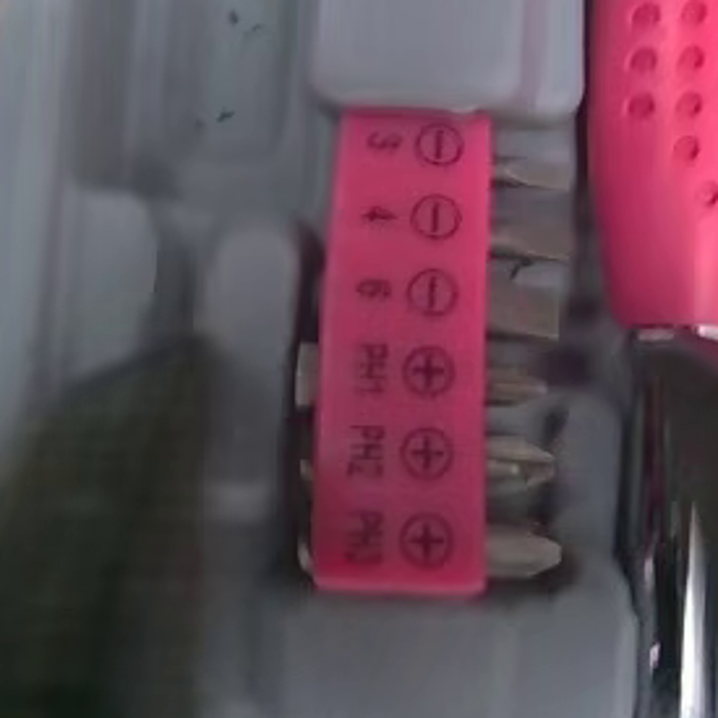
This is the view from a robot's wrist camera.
How long is the pink bit strip at (403, 411), as best you can tell?
4.6 cm
What gripper opening do I need for the pink bit strip at (403, 411)?
1.6 cm
From this vantage point, how far off is the pink bit strip at (403, 411)?
9.8 cm
What's the as-the-crow-flies distance from the pink-handled screwdriver at (690, 16) to the pink bit strip at (403, 411)?
4.8 cm
